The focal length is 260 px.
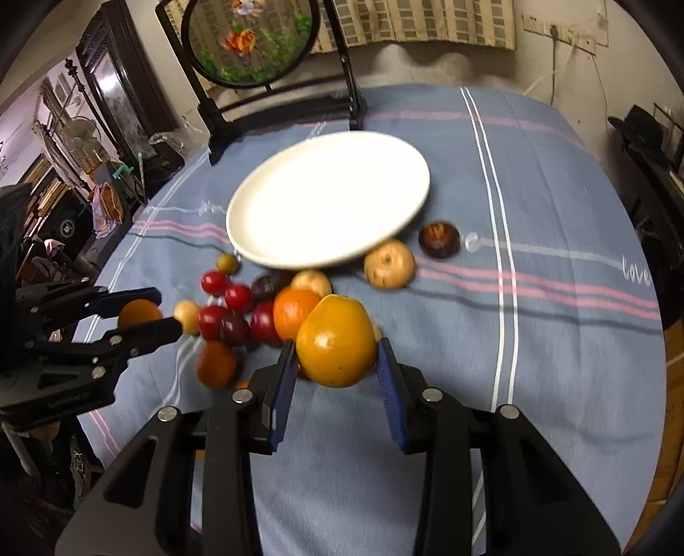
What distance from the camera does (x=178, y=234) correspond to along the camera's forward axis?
0.382 m

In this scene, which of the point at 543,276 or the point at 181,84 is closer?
the point at 543,276

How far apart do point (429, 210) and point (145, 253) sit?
0.471 m

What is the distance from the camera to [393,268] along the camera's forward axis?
0.730 feet

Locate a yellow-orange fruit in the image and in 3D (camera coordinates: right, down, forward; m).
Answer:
(336, 346), at (-0.001, 0.028, 0.106)

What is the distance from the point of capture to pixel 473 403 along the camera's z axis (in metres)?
0.164

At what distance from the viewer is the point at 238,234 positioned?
11.70 inches

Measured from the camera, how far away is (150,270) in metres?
0.356

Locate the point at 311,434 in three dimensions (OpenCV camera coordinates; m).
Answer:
(-0.022, 0.122, 0.180)

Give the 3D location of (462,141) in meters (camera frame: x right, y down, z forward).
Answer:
(0.186, -0.208, 0.325)

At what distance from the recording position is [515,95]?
388 mm

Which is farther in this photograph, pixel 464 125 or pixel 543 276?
pixel 464 125

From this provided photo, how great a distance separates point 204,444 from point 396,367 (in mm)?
73

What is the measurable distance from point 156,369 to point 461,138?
0.527 m

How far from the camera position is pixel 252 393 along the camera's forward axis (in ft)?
0.254

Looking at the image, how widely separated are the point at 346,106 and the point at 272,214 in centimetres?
29.4

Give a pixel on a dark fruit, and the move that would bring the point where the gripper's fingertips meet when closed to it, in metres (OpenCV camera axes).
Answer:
[438, 239], offset (0.093, -0.074, 0.105)

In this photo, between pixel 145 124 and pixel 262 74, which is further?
pixel 145 124

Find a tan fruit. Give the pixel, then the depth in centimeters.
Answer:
(389, 264), 22.6 centimeters

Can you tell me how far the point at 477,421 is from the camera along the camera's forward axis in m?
0.067
